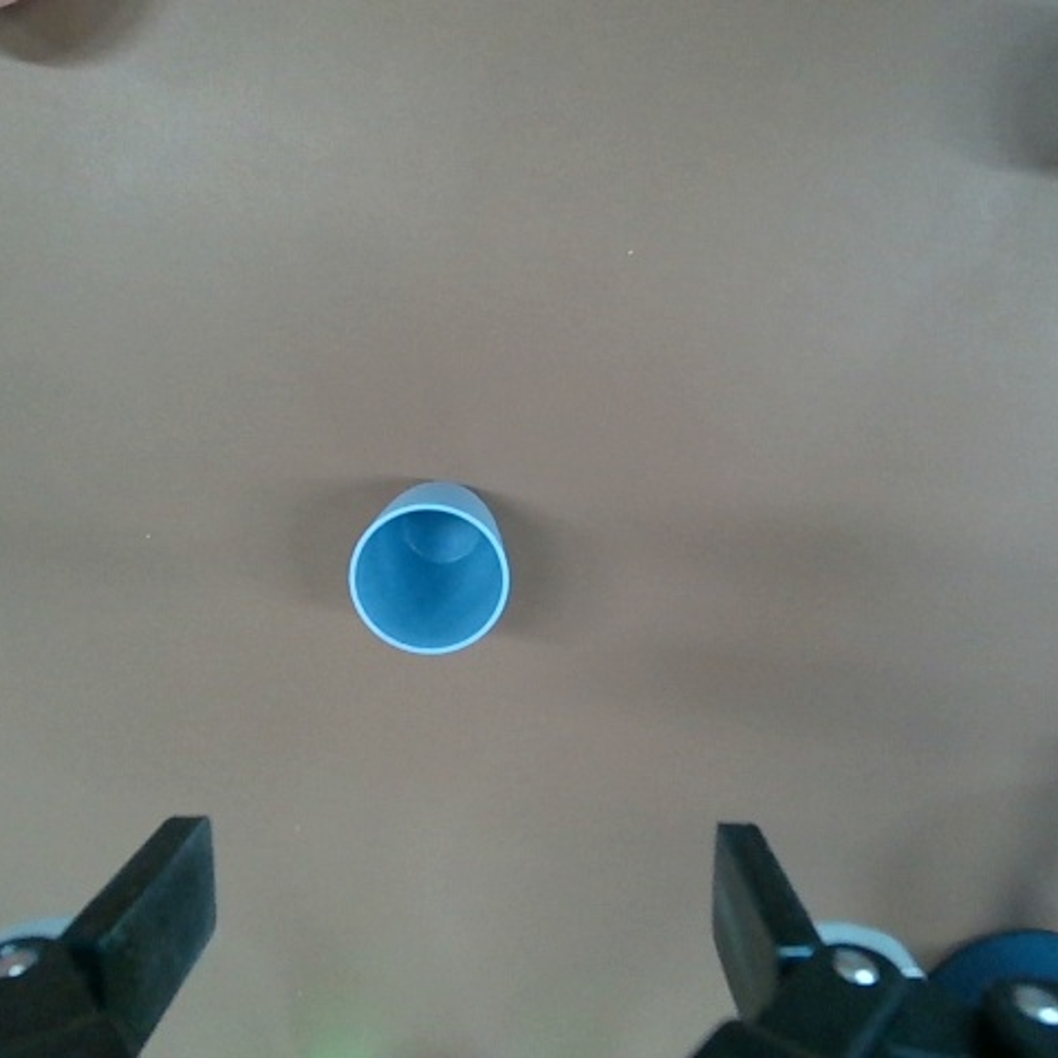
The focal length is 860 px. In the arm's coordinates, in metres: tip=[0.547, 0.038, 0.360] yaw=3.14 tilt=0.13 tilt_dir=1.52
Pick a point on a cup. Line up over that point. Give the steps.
Cup: at (430, 578)
Where the gripper would land: (507, 486)
Offset right in the picture: about -0.046 m
Offset up in the picture: about -0.052 m
Picture right, in the arm's axes = (cos(yaw), sin(yaw)) = (cos(3.14), sin(3.14)) = (-1.000, 0.002)
Picture up, in the arm's axes = (-sin(yaw), cos(yaw)) = (-0.002, -1.000)
Move = offset right * picture right + offset up * picture up = -0.046 * (-1.000, 0.002) + (-0.052) * (-0.002, -1.000) = (0.046, 0.052) m
Target = tip + move = (0.547, 0.038) + (0.046, 0.052) = (0.593, 0.090) m
Distance to move = sqrt(0.046^2 + 0.052^2) = 0.069 m
Already lined up (within 0.02 m)? 0.069 >= 0.02, so no
